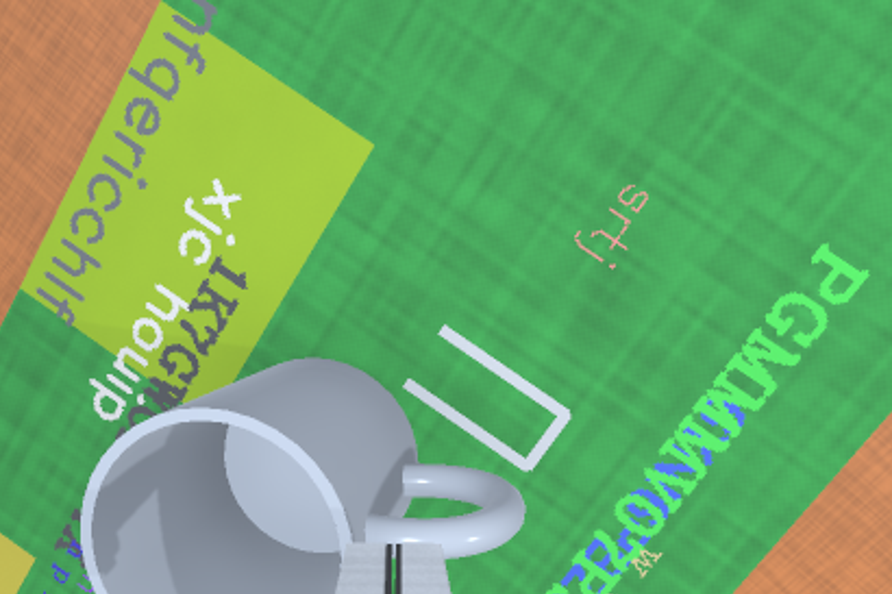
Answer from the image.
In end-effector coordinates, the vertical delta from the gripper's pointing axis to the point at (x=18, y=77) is 91 mm up.
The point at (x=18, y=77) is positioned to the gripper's left.
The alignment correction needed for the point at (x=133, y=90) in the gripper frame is 83 mm to the left and 88 mm up.
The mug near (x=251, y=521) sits 114 mm from the gripper's fingertips.
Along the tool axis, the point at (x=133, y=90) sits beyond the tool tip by 133 mm.
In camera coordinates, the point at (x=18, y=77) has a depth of 256 mm.
